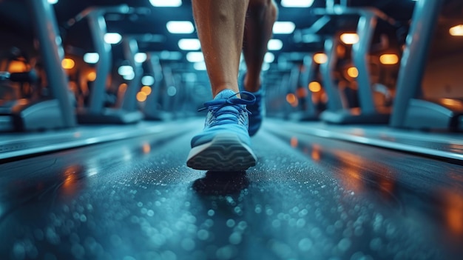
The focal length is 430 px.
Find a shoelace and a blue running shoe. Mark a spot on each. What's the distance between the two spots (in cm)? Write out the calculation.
Shoelace: pixel (229, 102), depth: about 72.0 cm
Blue running shoe: pixel (224, 135), depth: about 66.2 cm
Gap in the image plane: about 5.6 cm
Depth gap = 72.0 - 66.2 = 5.8 cm
Total distance = sqrt(gap in the image plane^2 + depth gap^2) = sqrt(5.6^2 + 5.8^2) = 8.1 cm
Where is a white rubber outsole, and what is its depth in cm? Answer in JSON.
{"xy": [222, 155], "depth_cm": 66.3}
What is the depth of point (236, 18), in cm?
75.5
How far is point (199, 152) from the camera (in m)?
0.661
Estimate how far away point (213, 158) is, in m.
0.667
